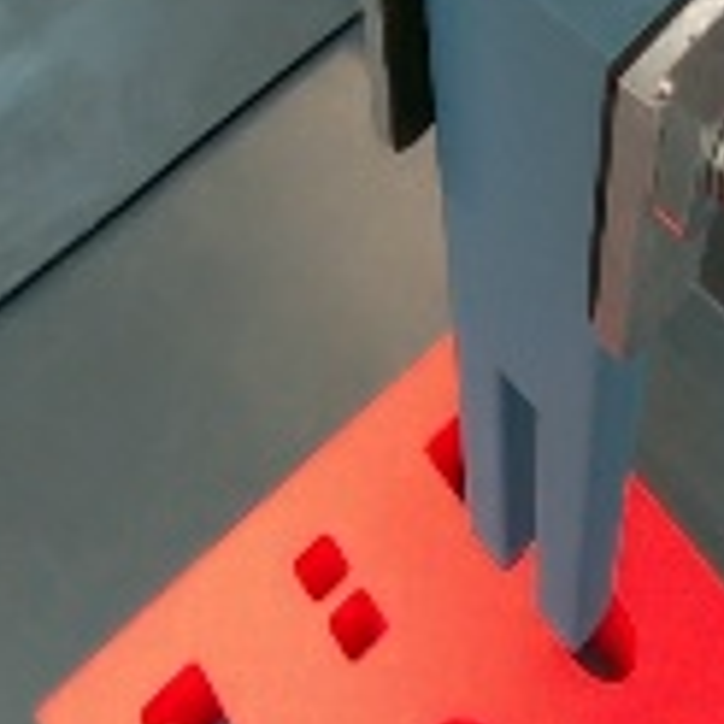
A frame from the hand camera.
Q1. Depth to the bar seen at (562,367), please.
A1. It's roughly 6.1 in from the lens.

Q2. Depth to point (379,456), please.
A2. It's roughly 15.5 in from the lens.

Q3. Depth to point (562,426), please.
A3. It's roughly 6.5 in from the lens.

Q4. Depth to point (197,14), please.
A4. It's roughly 21.9 in from the lens.

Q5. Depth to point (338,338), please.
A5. It's roughly 19.1 in from the lens.

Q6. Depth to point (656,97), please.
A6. It's roughly 4.1 in from the lens.

